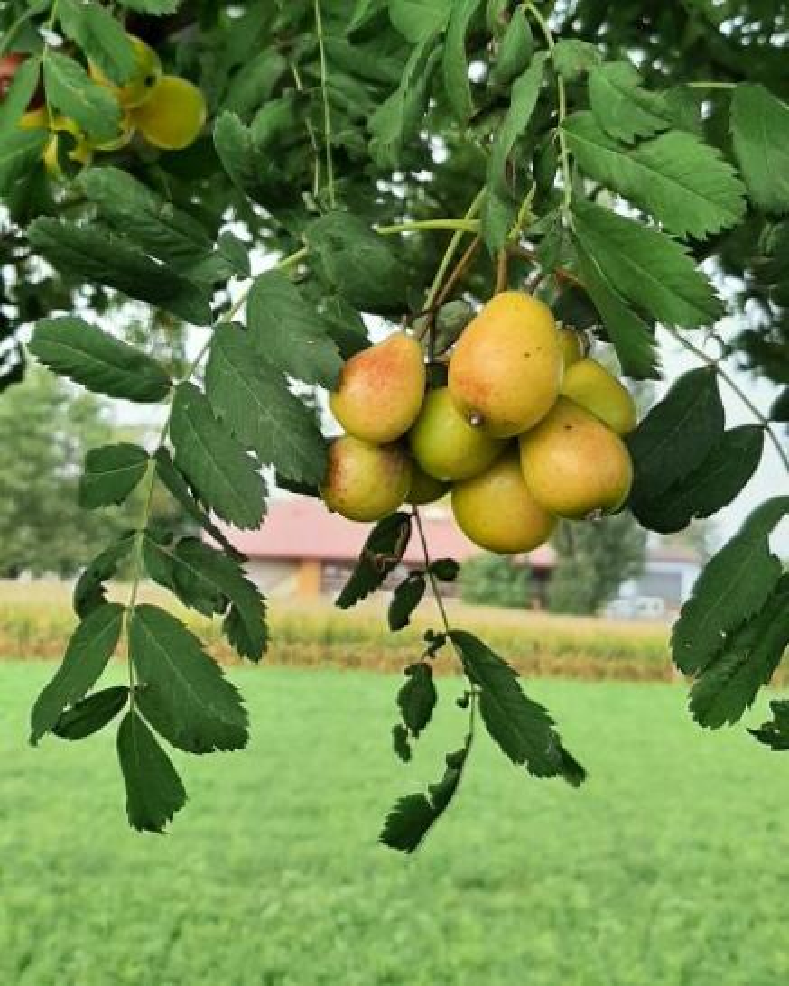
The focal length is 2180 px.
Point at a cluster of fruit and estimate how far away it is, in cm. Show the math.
Pixel: (484, 428)
Edge pixels: (333, 443), (632, 421)
Apparent size = √((632 − 333)² + (443 − 421)²) = 300 px
Physical size ≈ 7.3 cm
Depth = focal length × physical size ÷ apparent size = 2180 × 7.3 ÷ 300 = 53.0 cm
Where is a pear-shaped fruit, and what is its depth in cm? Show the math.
Pixel: (508, 365)
Edge pixels: (491, 434), (524, 295)
Apparent size = √((524 − 491)² + (434 − 295)²) = 143 px
Physical size ≈ 3.3 cm
Depth = focal length × physical size ÷ apparent size = 2180 × 3.3 ÷ 143 = 50.3 cm
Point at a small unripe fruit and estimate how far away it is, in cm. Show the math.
Pixel: (365, 479)
Edge pixels: (324, 481), (410, 477)
Apparent size = √((410 − 324)² + (481 − 477)²) = 86 px
Physical size ≈ 2.1 cm
Depth = focal length × physical size ÷ apparent size = 2180 × 2.1 ÷ 86 = 53.2 cm
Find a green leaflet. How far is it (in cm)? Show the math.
Pixel: (118, 268)
Edge pixels: (29, 226), (210, 311)
Apparent size = √((210 − 29)² + (311 − 226)²) = 200 px
Physical size ≈ 5.3 cm
Depth = focal length × physical size ÷ apparent size = 2180 × 5.3 ÷ 200 = 57.8 cm
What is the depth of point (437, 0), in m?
0.601
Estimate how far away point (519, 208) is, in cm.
53.1
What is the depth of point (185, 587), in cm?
60.4
